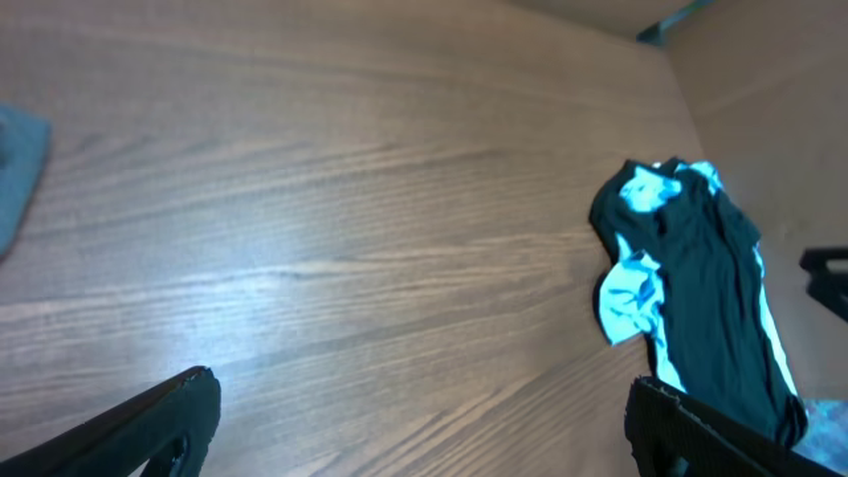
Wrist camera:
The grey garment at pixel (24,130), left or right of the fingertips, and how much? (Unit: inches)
left: 10.1 inches
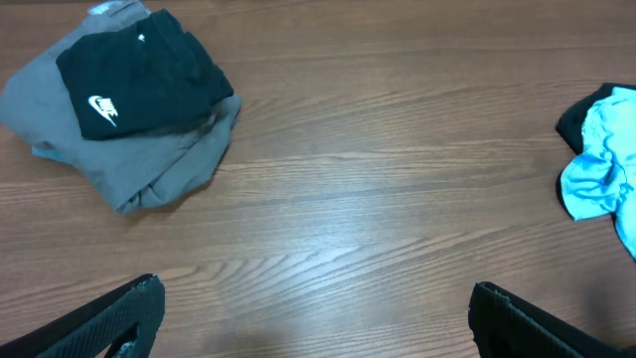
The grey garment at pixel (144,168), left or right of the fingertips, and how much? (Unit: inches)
left: 9.3 inches
